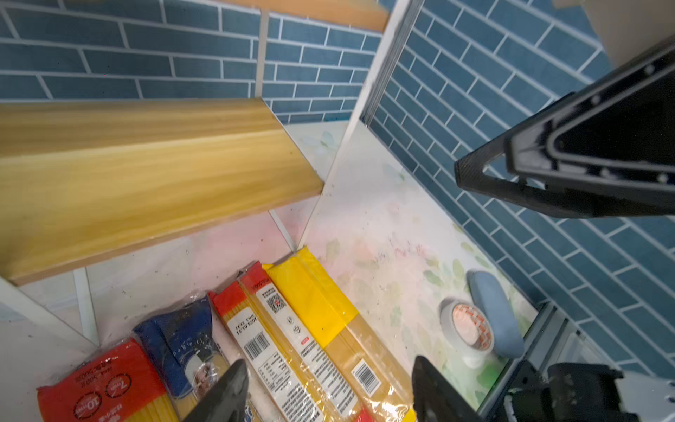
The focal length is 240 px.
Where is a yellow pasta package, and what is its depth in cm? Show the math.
Position in the image: (376, 375)
Edge pixels: (327, 354), (367, 324)
Size in pixels = √((367 − 327)² + (354 − 324)²) = 50 px
Actual size ≈ 7.6 cm
Distance from the camera = focal length × actual size ÷ size in pixels = 240 × 7.6 ÷ 50 = 36.5 cm
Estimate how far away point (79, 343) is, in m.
0.257
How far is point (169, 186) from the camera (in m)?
0.239
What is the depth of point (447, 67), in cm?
60.7
